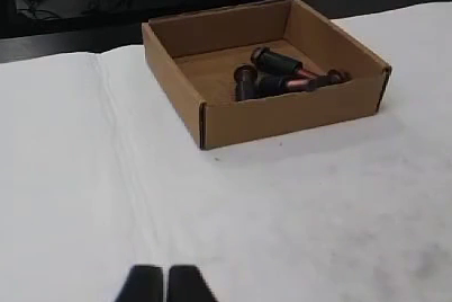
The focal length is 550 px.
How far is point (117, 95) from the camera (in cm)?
47.6
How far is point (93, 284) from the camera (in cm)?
31.0
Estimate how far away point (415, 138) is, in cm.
41.2
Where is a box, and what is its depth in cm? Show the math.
Pixel: (292, 110)
Edge pixels: (162, 88), (370, 50)
Size in pixels = √((370 − 162)² + (88 − 50)²) = 211 px
Actual size ≈ 16.7 cm
Depth = focal length × actual size / size in pixels = 550 × 16.7 / 211 = 43.5 cm
